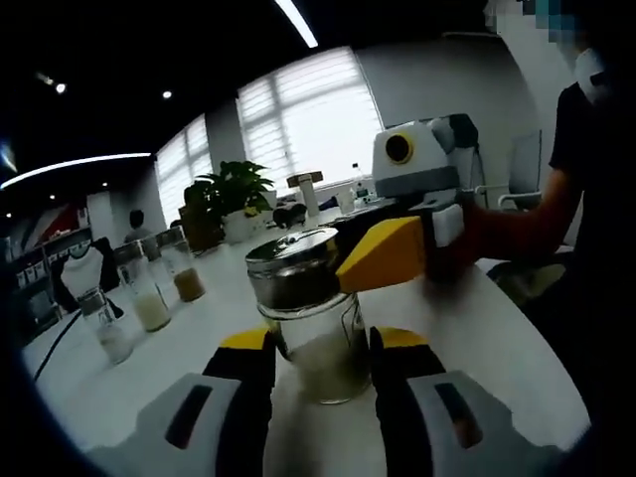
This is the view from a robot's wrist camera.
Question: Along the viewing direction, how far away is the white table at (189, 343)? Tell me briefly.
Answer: 0.16 m, roughly.

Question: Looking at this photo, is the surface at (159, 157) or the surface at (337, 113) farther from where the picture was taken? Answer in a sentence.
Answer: The more distant is the surface at (159, 157).

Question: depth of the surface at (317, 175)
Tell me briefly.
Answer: Approximately 1.82 m.

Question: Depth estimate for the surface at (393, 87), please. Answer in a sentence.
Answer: I'd estimate 1.82 m.

